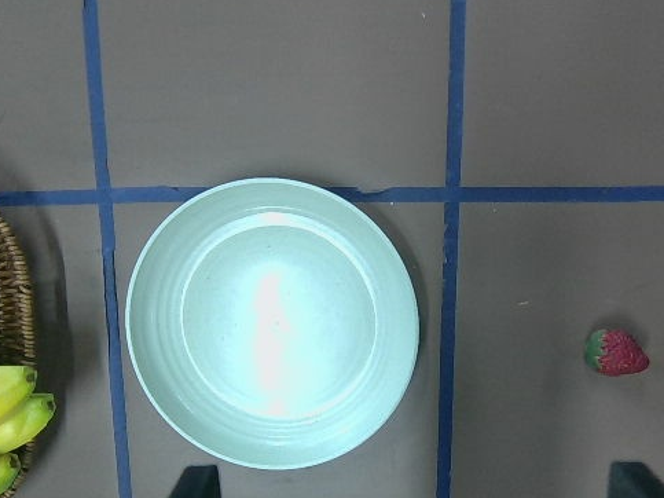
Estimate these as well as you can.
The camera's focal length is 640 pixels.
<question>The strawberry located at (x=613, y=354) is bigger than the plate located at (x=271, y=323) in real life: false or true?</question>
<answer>False</answer>
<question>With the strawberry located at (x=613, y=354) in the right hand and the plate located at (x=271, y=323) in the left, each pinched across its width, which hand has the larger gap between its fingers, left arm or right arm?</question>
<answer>Left arm</answer>
